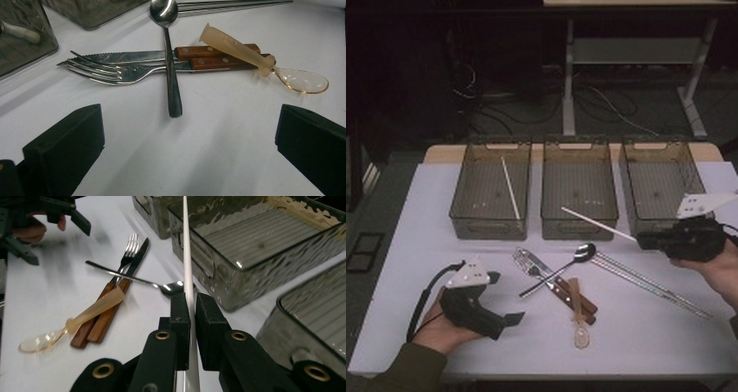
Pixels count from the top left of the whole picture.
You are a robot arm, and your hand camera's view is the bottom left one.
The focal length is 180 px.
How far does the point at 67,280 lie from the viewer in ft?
0.93

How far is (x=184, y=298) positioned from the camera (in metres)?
0.09

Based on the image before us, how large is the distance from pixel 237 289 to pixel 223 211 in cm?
18.2

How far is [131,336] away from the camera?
214mm

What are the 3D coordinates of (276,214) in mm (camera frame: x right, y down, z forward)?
(200, -153, 341)

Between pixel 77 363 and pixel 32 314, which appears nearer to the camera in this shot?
pixel 77 363

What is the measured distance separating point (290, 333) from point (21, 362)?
0.923 feet

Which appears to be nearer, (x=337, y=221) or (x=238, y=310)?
(x=238, y=310)

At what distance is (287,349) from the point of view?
0.487 feet

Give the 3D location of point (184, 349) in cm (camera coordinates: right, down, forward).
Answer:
(0.5, 2.3, 7.3)

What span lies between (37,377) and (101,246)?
228 mm

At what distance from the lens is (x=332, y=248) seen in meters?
0.23

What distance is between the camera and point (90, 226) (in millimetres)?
293

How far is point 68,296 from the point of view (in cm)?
26.2

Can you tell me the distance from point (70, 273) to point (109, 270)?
0.249 ft

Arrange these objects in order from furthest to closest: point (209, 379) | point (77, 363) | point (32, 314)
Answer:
point (32, 314) → point (77, 363) → point (209, 379)

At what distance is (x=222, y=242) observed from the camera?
0.30m
